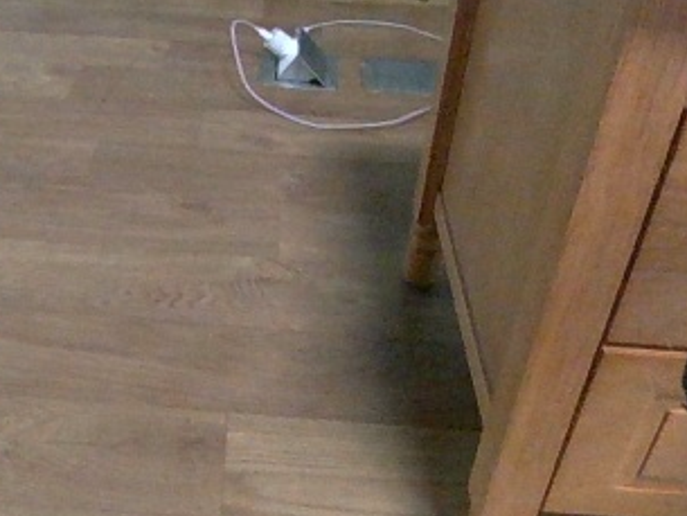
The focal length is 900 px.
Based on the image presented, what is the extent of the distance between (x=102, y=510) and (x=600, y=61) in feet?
1.725

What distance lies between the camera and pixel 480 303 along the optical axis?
2.386ft

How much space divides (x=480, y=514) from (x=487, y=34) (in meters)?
0.367

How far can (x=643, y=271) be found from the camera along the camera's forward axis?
511 mm

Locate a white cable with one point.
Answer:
(237,59)

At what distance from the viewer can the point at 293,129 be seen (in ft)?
4.209

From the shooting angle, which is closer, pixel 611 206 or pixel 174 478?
pixel 611 206

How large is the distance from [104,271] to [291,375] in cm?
24.9

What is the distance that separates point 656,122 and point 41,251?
0.733m

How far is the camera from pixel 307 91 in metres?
1.379

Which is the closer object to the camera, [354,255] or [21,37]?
[354,255]

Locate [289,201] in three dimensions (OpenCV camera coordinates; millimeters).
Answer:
(-70, -72, 1132)

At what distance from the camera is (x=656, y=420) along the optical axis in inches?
22.92

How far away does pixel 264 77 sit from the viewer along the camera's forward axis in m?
1.397

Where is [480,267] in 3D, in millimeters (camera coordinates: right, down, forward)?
(106, 6, 734)

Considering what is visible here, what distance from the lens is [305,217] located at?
3.639 ft

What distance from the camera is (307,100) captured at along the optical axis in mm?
1358

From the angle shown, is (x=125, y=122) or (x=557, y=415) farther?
(x=125, y=122)
